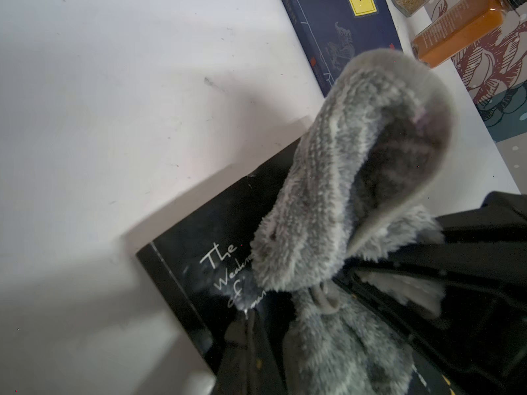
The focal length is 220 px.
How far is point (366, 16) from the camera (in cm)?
23.9
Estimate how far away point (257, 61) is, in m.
0.163
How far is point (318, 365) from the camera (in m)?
0.102
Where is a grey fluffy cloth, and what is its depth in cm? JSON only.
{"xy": [373, 147], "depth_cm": 8.1}
